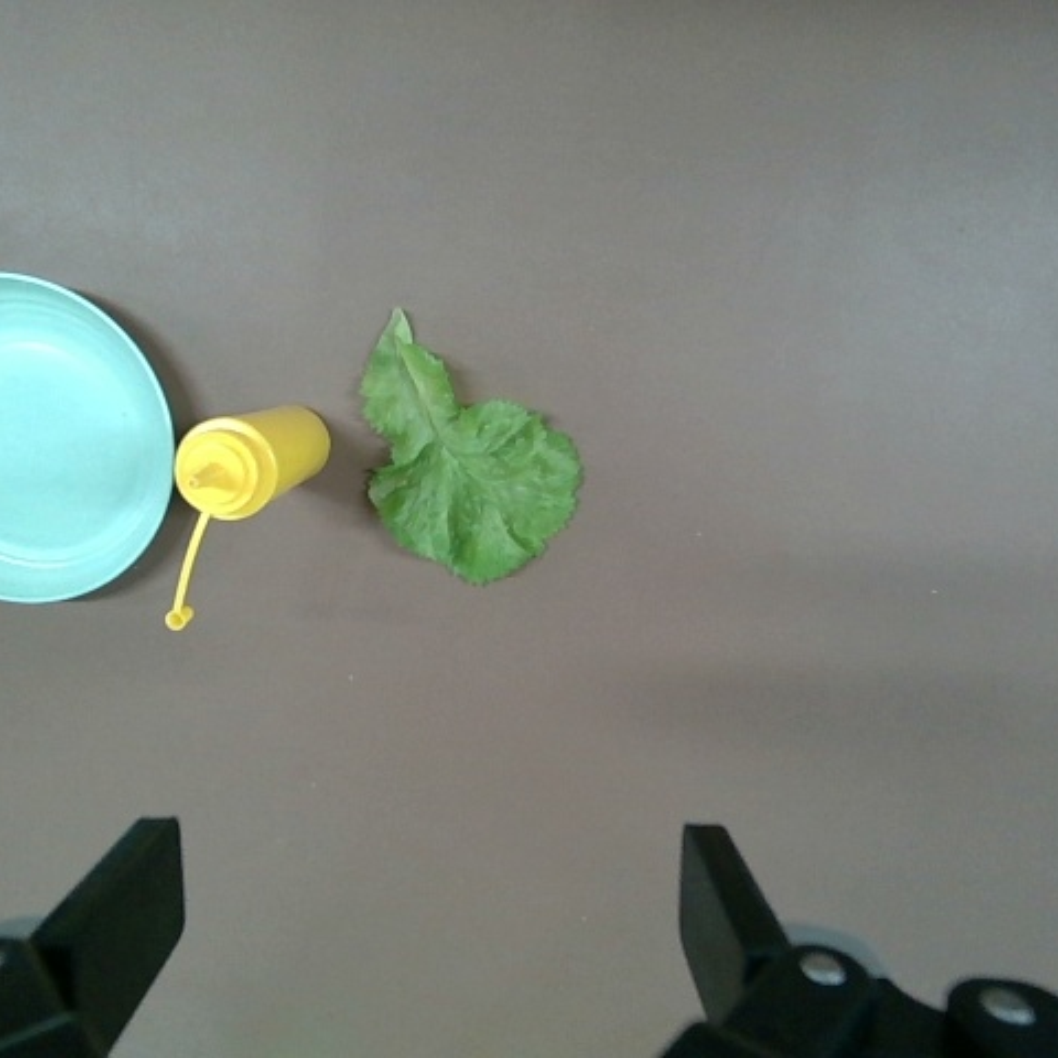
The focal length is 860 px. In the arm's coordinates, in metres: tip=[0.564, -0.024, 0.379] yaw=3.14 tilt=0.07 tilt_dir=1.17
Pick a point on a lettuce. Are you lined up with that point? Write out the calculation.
Lettuce: pixel (466, 474)
Spot straight below the gripper: (487, 521)
Gap right in the image ≈ -0.012 m
Gap up in the image ≈ 0.029 m
Image right, in the arm's axes = (cos(yaw), sin(yaw)) = (cos(3.14), sin(3.14)) = (-1.000, 0.002)
Image up, in the arm's axes = (-sin(yaw), cos(yaw)) = (-0.002, -1.000)
Move = gap right × image right + gap up × image up = -0.012 × (-1.000, 0.002) + 0.029 × (-0.002, -1.000) = (0.012, -0.029) m
New position = tip + move = (0.564, -0.024) + (0.012, -0.029) = (0.576, -0.053) m
Distance to move = √(0.012² + (-0.029)²) = 0.031 m
Lined up (within 0.02 m)? 0.031 ≥ 0.02, so no
